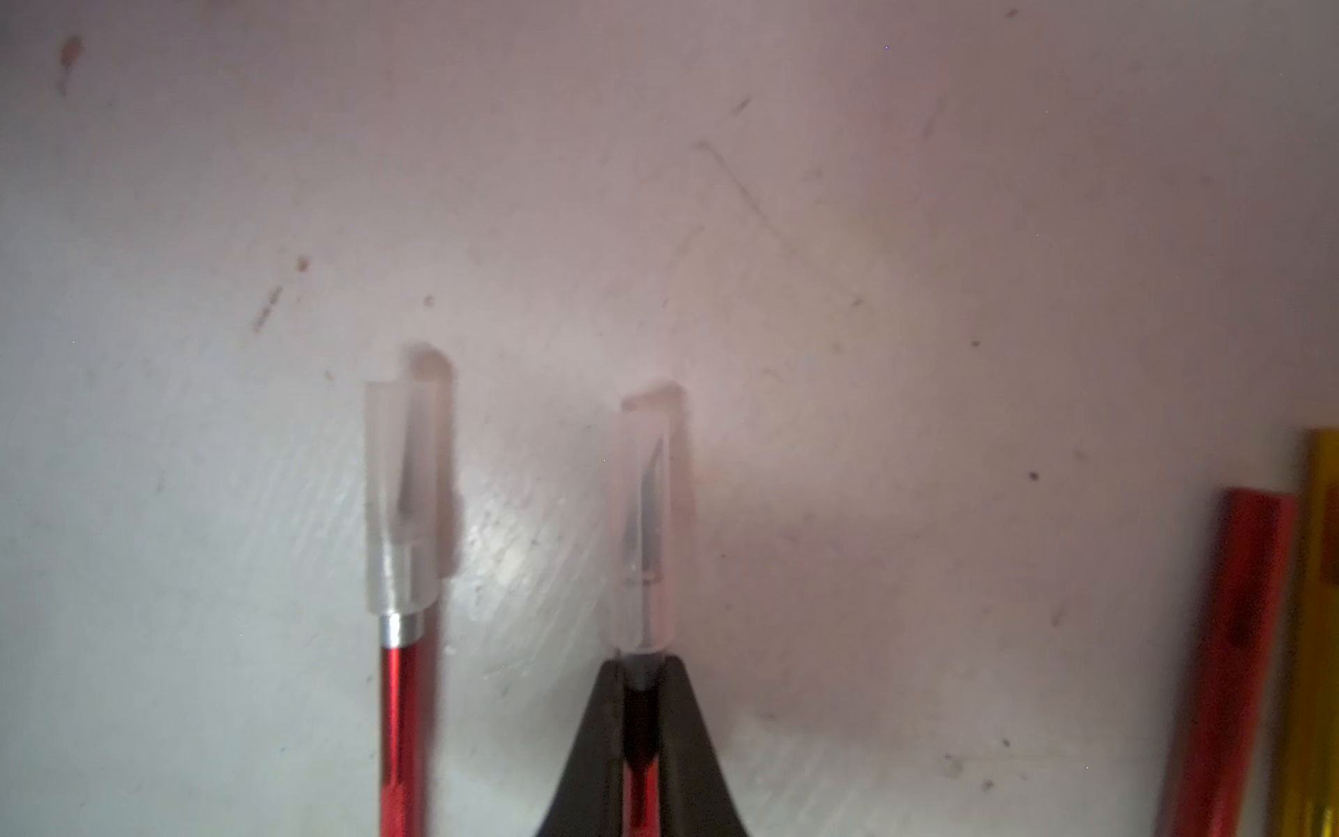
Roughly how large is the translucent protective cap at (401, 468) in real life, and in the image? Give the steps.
Actual span ~ 4.4 cm
Endpoints: (401, 614), (402, 381)
Span in pixels = sqrt((402 - 401)**2 + (614 - 381)**2) = 233 px
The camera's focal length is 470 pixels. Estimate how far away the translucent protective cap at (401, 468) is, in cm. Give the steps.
Distance from the camera = focal length * actual span / span in pixels = 470 * 4.4 / 233 = 8.9 cm
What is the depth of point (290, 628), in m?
0.097
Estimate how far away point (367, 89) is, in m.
0.086
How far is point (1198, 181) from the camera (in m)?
0.085
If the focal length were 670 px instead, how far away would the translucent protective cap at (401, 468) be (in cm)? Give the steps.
Distance from the camera = focal length * actual span / span in pixels = 670 * 4.4 / 233 = 12.7 cm
